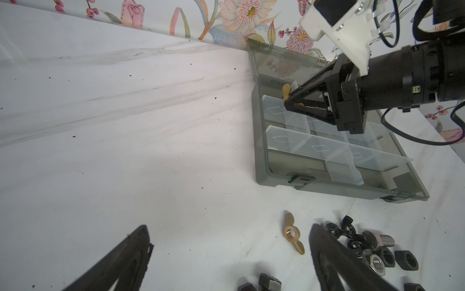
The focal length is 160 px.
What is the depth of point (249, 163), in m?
0.27
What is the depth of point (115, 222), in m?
0.18
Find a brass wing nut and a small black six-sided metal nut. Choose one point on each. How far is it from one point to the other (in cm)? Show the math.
Brass wing nut: at (289, 228), depth ≈ 22.3 cm
Small black six-sided metal nut: at (406, 260), depth ≈ 23.6 cm
Gap across the image ≈ 18.0 cm
Depth gap = 23.6 - 22.3 = 1.3 cm
Distance = sqrt(gap across the image^2 + depth gap^2) = sqrt(18.0^2 + 1.3^2) = 18.0 cm
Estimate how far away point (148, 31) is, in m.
0.39
